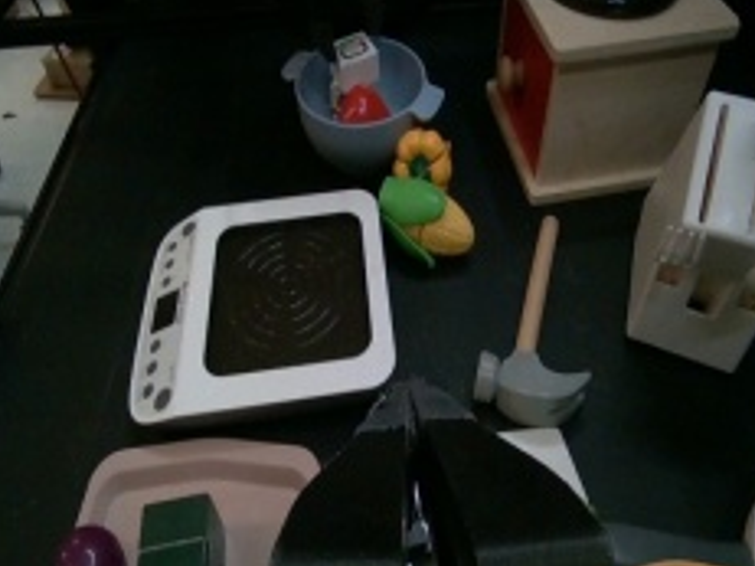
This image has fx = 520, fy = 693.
width check, the white scale seen at <272, 299> vs 9 centimetres: is it wider Answer: yes
Can you see whether the tabletop seen at <165, 161> or the white scale seen at <272, 299> is farther from the camera? Answer: Measured from the camera, the farther of the tabletop seen at <165, 161> and the white scale seen at <272, 299> is the tabletop.
